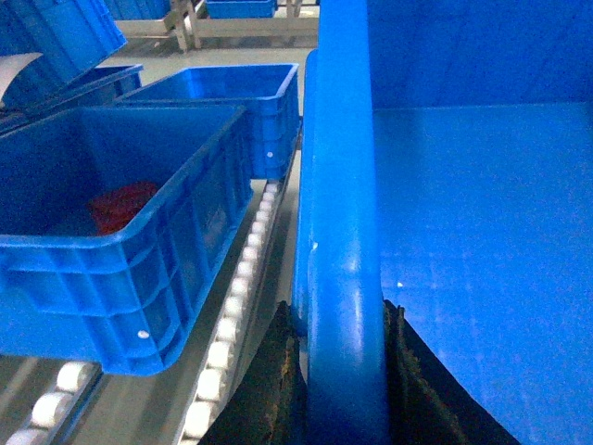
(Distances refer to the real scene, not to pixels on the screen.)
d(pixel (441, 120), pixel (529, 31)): 8.1 cm
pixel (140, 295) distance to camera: 32.3 cm
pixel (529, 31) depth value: 23.4 cm
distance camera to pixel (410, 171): 28.1 cm
